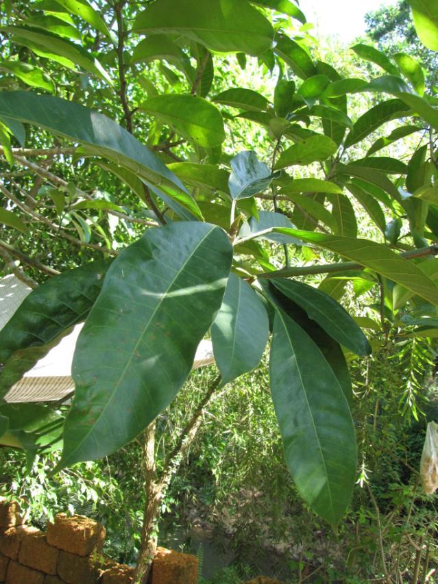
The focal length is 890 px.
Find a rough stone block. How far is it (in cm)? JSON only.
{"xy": [75, 534], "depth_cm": 412.6}
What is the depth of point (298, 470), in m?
1.71
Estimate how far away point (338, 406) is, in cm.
174.6
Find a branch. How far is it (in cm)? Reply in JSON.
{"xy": [186, 437], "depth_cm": 379.6}
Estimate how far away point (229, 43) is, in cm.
187.6
